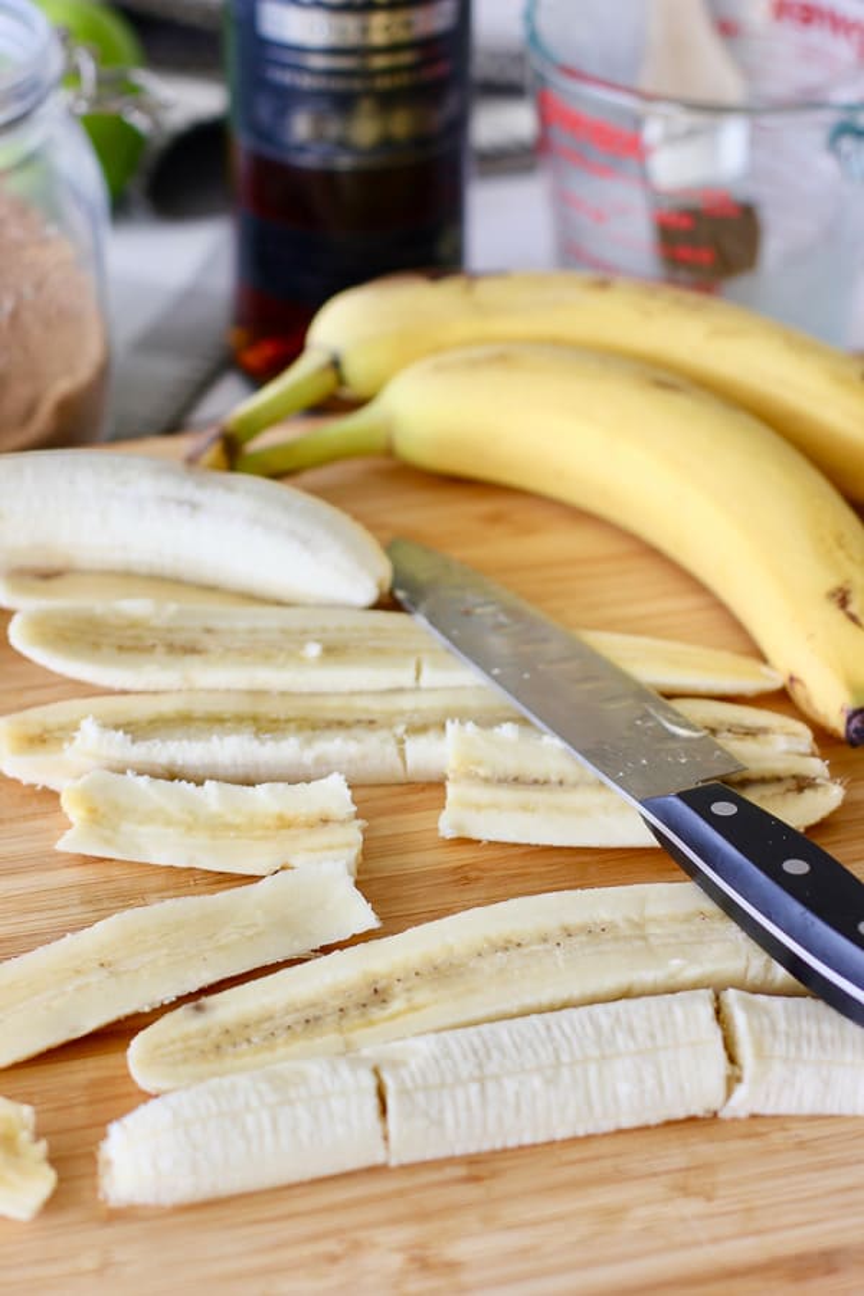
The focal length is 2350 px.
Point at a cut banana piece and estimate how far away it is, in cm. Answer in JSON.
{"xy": [462, 981], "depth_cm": 51.7}
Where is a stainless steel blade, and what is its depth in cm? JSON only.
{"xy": [558, 678], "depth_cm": 59.2}
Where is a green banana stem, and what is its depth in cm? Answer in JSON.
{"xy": [323, 444], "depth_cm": 67.5}
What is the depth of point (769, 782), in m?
0.567
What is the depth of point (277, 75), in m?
0.714
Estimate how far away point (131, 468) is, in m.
0.626
